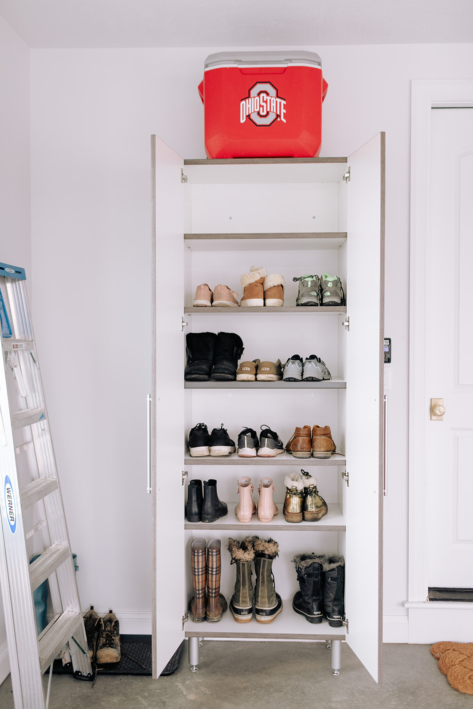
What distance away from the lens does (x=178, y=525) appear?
1.80 meters

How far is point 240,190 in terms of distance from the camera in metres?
2.08

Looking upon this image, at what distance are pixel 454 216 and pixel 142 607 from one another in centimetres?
238

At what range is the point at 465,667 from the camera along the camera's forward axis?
1818 mm

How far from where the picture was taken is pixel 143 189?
2102mm

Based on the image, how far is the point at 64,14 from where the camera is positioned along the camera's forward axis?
187 centimetres

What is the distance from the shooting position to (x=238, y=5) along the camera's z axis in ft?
5.90

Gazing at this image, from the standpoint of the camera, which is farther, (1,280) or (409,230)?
(409,230)

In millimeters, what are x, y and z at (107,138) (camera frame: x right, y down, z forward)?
(-616, -1031, 2104)

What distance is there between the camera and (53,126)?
211 cm

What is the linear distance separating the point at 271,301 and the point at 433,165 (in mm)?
1052

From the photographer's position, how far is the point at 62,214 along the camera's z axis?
212cm

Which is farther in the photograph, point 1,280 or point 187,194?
point 187,194

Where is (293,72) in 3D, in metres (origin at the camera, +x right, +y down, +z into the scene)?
(0.22, -1.10, 1.72)

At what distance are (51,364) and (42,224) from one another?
2.22ft

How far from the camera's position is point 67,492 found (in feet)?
7.02

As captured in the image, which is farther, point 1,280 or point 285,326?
point 285,326

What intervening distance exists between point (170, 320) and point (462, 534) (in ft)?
5.61

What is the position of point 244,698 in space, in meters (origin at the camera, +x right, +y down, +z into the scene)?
(0.03, 1.32, 1.70)

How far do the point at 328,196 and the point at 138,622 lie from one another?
2205 mm

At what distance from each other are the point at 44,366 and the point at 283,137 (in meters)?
1.50
